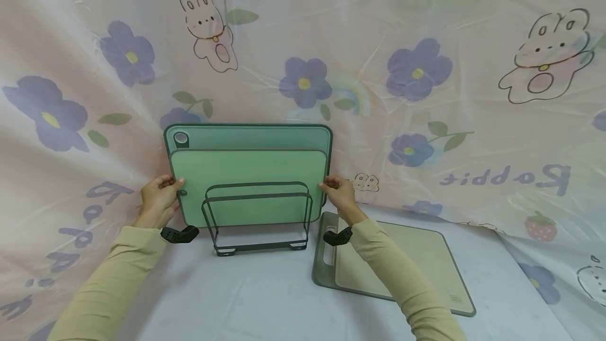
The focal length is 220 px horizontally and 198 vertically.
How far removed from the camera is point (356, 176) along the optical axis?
64.3cm

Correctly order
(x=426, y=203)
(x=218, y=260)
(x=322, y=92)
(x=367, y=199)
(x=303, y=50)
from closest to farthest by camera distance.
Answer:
(x=303, y=50), (x=322, y=92), (x=218, y=260), (x=426, y=203), (x=367, y=199)

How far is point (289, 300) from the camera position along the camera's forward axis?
0.487m

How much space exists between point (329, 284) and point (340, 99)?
1.547ft

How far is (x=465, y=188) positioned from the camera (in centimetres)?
59.8

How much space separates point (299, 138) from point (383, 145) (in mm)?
208

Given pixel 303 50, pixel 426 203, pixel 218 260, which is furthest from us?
pixel 426 203

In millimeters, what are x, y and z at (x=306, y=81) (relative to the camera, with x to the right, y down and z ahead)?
(12, -212, 478)

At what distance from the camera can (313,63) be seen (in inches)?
17.68

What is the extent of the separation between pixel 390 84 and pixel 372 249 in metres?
0.352

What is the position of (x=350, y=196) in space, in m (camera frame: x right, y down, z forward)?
(0.106, 0.065, 0.475)

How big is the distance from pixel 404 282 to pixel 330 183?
29.2 cm

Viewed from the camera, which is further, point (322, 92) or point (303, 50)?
point (322, 92)

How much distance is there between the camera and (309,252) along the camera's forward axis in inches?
23.07

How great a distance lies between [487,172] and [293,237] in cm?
52.6

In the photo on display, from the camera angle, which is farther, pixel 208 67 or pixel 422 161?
pixel 422 161

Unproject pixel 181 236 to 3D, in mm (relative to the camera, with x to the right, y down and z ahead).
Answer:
(-216, 132, 397)

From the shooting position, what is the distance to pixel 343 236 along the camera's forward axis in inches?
17.18

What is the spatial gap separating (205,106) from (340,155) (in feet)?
1.268

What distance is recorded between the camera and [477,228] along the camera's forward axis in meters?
0.697

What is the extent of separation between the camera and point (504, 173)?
1.781 ft

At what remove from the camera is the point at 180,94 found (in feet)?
1.805

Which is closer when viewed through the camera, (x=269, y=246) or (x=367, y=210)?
(x=269, y=246)
